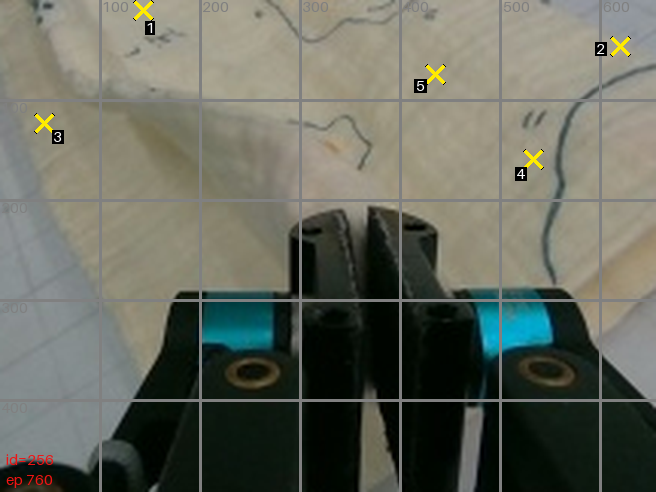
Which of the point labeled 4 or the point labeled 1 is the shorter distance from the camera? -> The point labeled 4.
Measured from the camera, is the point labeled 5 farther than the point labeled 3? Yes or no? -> No.
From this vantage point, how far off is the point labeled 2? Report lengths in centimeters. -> Roughly 17.2 cm.
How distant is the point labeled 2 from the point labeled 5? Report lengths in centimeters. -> Roughly 4.6 cm.
